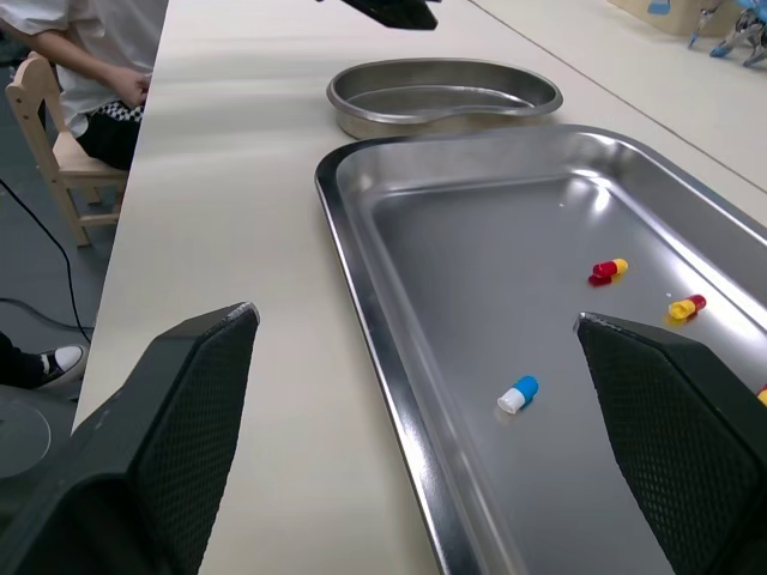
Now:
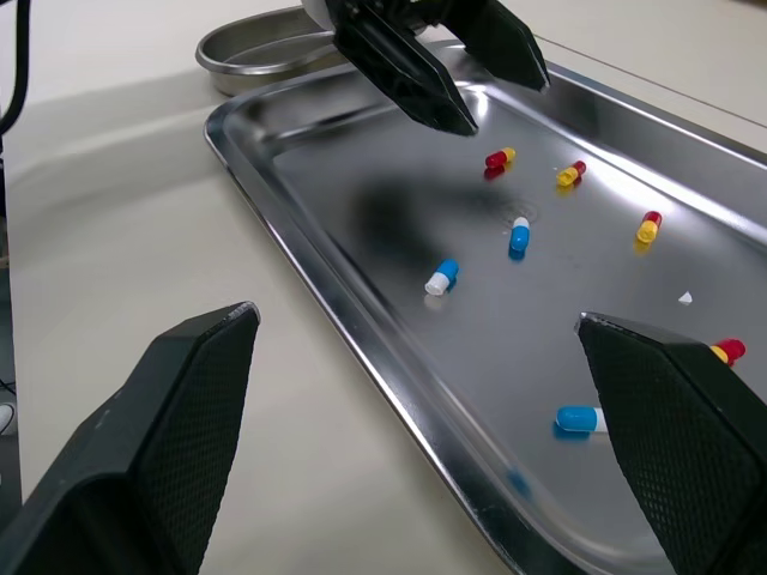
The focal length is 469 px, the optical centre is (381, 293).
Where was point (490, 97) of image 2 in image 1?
[612, 195]
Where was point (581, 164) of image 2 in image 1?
[701, 299]
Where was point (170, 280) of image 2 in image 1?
hidden
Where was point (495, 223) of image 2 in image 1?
hidden
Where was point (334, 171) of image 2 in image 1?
[431, 240]
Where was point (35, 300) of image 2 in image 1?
[122, 303]
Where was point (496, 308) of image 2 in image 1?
[568, 445]
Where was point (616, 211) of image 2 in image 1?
[730, 363]
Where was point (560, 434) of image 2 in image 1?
out of view
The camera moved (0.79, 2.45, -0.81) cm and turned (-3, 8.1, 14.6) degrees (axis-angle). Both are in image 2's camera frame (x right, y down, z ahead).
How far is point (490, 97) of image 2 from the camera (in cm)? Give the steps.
Match in image 1: (612, 195)
Lens distortion: small
Without the rotation = (612, 195) rotated by (3, -8.1, -14.6) degrees = (505, 130)
Parallax in y = 130 - 97 = 33 px
Pixels from centre = 130 - 293 = -163 px
Depth = (focal length * move down - pixels from centre * move ahead) / parallax = (469 * 2.45 - (-163) * (-0.81)) / 33 = (1149.05 - 132.03) / 33 = 1017.02 / 33 = 30.8 cm
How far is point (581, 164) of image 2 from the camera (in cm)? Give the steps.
Match in image 1: (701, 299)
Lens distortion: small
Without the rotation = (701, 299) rotated by (3, -8.1, -14.6) degrees = (603, 208)
Parallax in y = 208 - 164 = 44 px
Pixels from centre = 208 - 293 = -85 px
Depth = (focal length * move down - pixels from centre * move ahead) / parallax = (469 * 2.45 - (-85) * (-0.81)) / 44 = (1149.05 - 68.85) / 44 = 1080.2 / 44 = 24.6 cm
